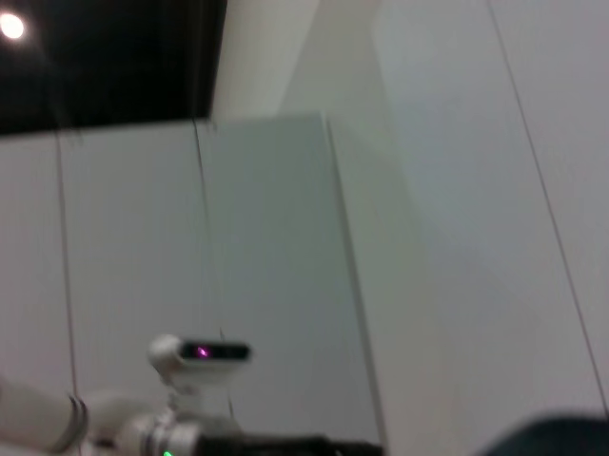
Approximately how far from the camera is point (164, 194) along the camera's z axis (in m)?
1.406

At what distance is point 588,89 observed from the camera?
0.653 meters

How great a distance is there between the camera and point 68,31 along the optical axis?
14.271 feet

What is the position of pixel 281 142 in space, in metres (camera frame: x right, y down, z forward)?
(-0.076, -0.224, 1.465)

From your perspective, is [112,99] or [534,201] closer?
[534,201]

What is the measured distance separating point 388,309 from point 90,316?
683 mm

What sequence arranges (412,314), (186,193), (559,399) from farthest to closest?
(186,193), (412,314), (559,399)

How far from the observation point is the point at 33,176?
1.389m

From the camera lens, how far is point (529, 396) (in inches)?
31.56

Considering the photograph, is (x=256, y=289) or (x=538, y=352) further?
(x=256, y=289)

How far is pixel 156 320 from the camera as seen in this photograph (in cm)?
134.8

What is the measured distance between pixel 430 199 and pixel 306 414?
62.2 cm

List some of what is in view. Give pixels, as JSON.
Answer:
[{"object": "green light", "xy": [168, 454]}, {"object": "bag", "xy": [560, 432]}]

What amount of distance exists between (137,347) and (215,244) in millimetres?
295

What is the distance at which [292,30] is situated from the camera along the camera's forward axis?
1.639 metres

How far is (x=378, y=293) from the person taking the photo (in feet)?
4.136

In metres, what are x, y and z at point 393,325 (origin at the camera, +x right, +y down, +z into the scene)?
(0.172, 0.199, 1.200)

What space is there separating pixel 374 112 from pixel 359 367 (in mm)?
591
